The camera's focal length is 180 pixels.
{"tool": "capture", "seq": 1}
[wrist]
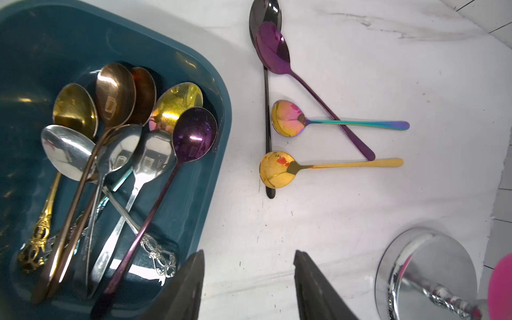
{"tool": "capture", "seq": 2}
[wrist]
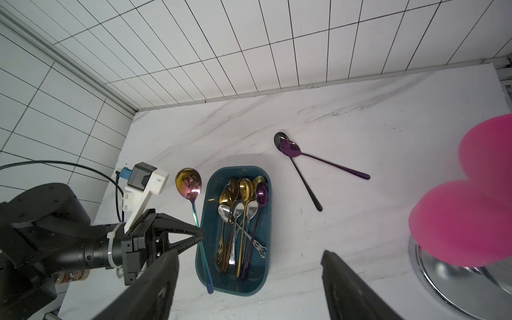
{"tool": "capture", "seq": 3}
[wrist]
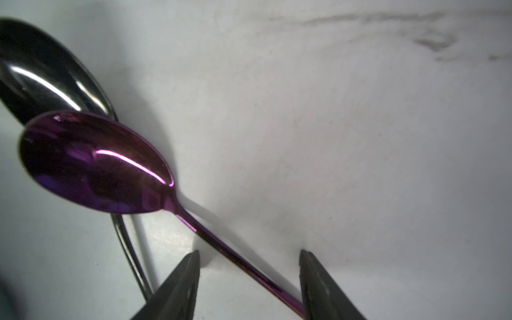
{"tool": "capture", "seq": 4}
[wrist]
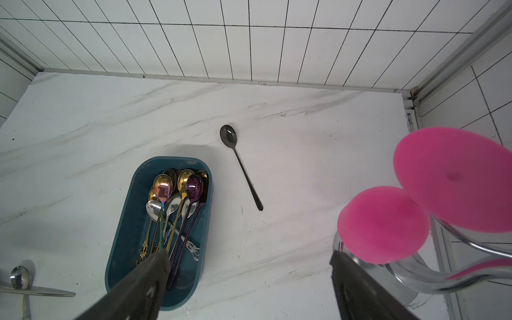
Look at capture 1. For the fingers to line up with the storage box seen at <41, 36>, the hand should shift 15.2 cm to the left.
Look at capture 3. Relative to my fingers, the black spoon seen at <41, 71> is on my left.
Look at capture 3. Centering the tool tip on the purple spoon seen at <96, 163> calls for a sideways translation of 6.2 cm to the left.
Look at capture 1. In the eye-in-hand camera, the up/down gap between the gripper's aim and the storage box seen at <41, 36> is 10.5 cm up.
